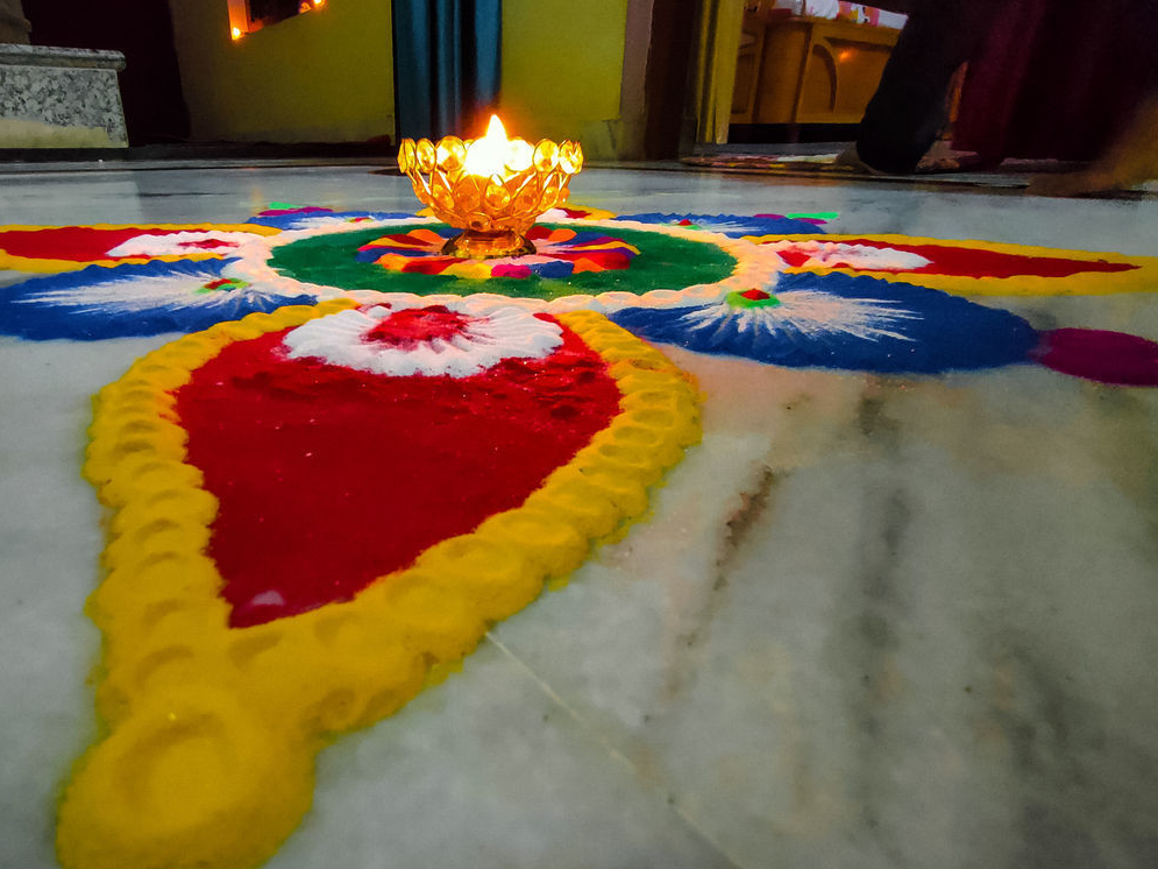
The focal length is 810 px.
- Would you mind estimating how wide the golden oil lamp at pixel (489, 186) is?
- Roughly 3.4 in.
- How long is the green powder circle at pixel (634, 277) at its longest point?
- Roughly 9.9 in.
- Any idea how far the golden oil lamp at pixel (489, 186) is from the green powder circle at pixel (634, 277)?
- Roughly 3.7 in.
